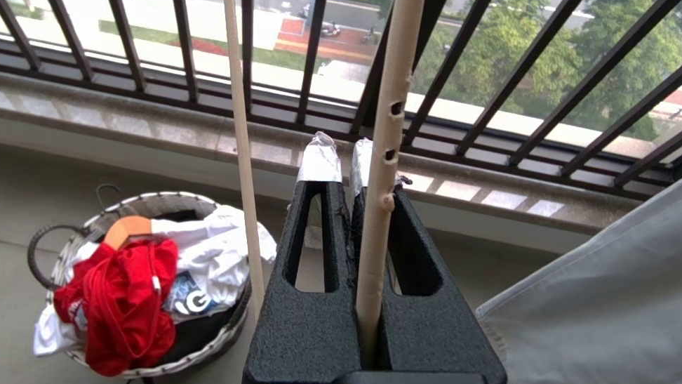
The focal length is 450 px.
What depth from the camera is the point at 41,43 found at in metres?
0.971

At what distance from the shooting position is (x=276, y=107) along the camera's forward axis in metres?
1.033

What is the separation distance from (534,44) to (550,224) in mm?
475

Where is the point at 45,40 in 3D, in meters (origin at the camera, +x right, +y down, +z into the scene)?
(-0.664, -0.340, 0.960)

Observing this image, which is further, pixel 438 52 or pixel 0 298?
pixel 0 298

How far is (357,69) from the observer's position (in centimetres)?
95.7

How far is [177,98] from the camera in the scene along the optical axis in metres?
1.002

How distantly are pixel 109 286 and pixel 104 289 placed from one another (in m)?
0.015

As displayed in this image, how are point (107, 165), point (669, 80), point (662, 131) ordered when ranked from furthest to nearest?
point (107, 165), point (662, 131), point (669, 80)

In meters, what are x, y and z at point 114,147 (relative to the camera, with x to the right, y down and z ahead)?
(-0.555, -0.108, 1.074)

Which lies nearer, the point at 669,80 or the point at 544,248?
the point at 669,80

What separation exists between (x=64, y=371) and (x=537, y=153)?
1.202 metres

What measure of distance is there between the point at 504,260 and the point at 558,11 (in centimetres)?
75.5

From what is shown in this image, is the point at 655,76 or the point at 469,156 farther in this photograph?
the point at 469,156

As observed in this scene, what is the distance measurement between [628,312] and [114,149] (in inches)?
41.95

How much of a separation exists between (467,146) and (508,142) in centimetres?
11.7

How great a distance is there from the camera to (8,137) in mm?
1114

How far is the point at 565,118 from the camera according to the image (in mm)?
979

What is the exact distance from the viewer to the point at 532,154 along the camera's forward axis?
3.553 ft

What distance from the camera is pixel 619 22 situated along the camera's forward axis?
0.753 metres

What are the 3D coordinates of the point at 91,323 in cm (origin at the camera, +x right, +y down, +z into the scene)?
(-38.8, 20.5, 69.2)

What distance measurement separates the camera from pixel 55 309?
761 mm

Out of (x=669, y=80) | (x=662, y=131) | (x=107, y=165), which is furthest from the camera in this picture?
(x=107, y=165)
